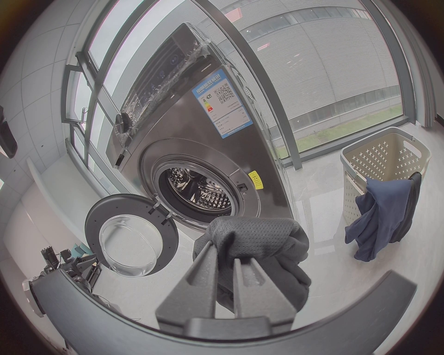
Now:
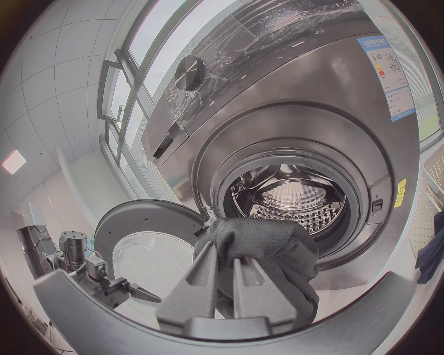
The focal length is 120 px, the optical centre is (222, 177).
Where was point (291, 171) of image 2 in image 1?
hidden
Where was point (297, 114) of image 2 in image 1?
[172, 143]
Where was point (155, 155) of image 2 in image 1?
[116, 164]
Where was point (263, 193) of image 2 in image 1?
[206, 179]
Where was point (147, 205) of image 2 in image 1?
[115, 198]
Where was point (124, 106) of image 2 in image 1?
[86, 108]
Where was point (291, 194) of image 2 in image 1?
hidden
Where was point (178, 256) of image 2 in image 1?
[139, 228]
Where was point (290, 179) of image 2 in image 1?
hidden
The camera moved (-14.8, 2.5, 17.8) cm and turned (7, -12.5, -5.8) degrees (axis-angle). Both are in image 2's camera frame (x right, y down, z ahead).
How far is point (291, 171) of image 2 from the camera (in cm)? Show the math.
In image 1: hidden, so can't triangulate
Depth by eye ≈ 44.6 cm
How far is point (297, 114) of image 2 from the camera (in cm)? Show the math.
In image 1: (172, 143)
Lens distortion: too large to triangulate
Depth by eye ≈ 12.9 cm
